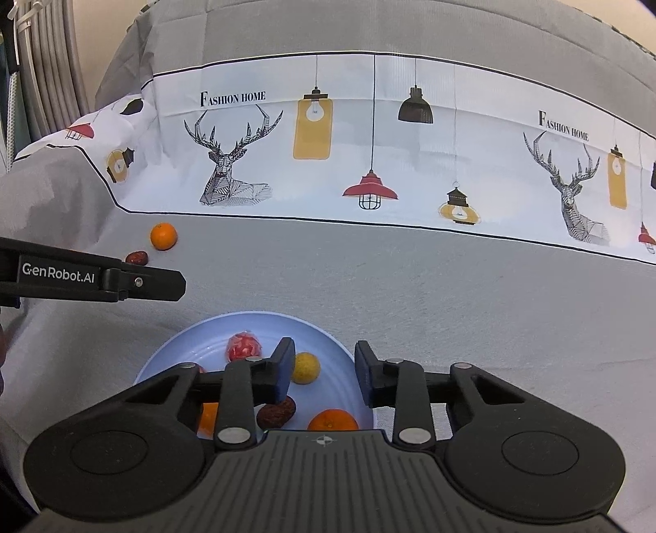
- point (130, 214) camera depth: 44.7 centimetres
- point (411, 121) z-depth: 43.4 centimetres
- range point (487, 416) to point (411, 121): 47.7 centimetres
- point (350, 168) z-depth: 45.9 centimetres
